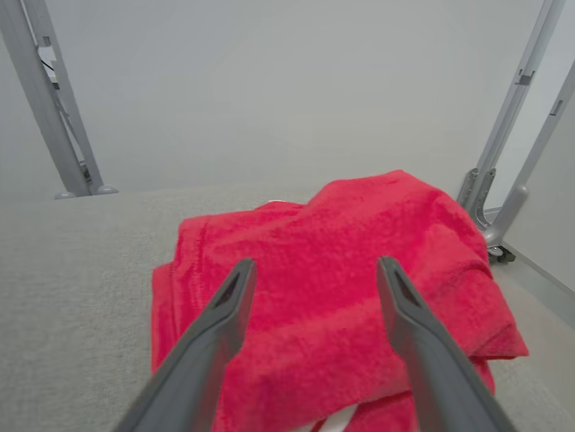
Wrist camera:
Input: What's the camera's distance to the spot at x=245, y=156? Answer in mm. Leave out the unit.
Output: 687
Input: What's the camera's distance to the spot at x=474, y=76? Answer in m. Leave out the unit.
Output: 0.711
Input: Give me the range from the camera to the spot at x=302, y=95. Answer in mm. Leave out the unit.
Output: 649
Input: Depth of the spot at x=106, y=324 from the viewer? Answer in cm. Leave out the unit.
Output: 20.0
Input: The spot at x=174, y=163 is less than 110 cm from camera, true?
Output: Yes.
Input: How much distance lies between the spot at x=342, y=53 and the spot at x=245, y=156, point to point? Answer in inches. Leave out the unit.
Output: 11.4
